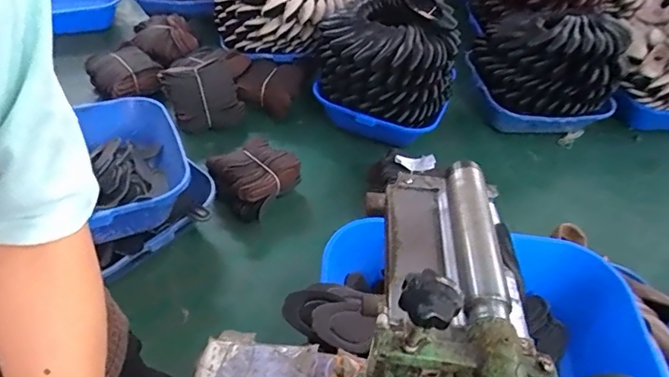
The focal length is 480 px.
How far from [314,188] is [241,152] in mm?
315

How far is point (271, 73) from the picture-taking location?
6.762ft

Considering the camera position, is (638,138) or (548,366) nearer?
(548,366)

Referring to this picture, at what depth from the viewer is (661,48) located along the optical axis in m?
1.778

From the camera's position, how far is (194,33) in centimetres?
233.8

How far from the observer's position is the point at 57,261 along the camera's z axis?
30.5 cm

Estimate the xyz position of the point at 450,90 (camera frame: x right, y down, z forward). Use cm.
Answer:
(48.4, -40.8, 200.1)

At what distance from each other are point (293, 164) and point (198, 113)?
1.628 feet

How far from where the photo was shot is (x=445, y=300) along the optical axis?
29.0 cm

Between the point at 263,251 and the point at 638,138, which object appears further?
the point at 638,138

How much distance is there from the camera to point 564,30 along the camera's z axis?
175.5 cm

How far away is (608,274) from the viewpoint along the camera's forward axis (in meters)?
0.866

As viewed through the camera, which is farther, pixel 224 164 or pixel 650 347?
pixel 224 164

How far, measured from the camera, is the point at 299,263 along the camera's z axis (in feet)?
5.237

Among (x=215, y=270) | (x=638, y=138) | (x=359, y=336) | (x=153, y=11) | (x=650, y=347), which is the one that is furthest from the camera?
(x=153, y=11)

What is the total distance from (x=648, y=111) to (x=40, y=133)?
7.435 feet

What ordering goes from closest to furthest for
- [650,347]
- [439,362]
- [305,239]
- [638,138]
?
[439,362]
[650,347]
[305,239]
[638,138]

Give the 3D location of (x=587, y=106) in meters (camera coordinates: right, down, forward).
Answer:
(0.975, -0.318, 1.848)

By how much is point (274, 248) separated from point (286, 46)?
3.159 feet

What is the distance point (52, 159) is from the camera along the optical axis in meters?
0.260

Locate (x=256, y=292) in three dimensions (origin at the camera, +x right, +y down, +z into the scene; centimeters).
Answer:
(-24.6, 32.8, 151.2)

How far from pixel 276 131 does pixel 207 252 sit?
68.5 centimetres

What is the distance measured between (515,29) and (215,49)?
1265 millimetres
